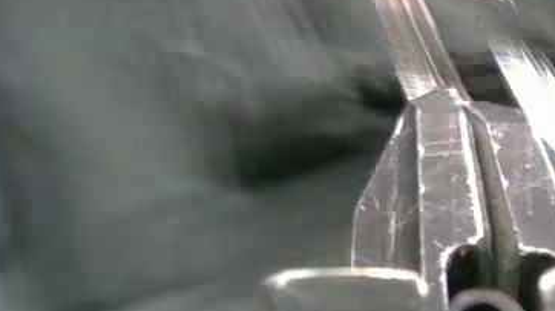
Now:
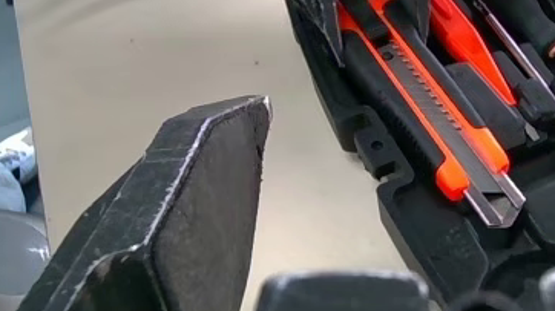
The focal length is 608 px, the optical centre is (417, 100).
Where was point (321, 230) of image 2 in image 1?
out of view
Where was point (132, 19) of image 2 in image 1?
out of view
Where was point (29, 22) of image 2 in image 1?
out of view
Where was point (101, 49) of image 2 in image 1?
out of view
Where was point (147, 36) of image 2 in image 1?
out of view
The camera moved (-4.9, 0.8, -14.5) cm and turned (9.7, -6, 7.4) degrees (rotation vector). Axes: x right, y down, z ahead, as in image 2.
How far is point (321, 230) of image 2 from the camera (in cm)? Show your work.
Same point in image 1: out of view, so can't triangulate
Depth by eye ≈ 23.3 cm
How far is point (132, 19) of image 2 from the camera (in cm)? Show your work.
Same point in image 1: out of view, so can't triangulate
Depth by eye ≈ 30.5 cm
